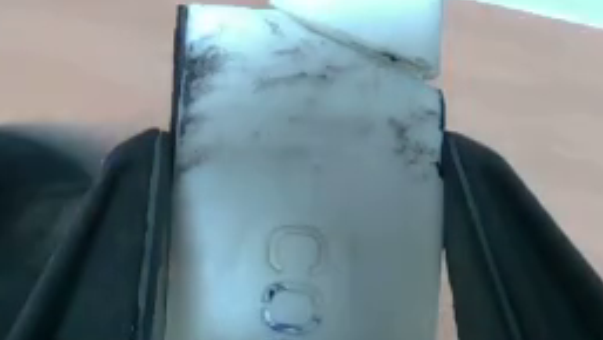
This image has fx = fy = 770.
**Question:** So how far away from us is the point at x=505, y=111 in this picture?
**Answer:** 55.3 cm.

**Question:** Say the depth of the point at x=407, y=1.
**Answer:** 13.2 cm.

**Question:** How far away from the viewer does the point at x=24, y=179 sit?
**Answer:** 31.1 cm.

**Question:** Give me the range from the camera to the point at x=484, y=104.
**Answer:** 55.5 cm.

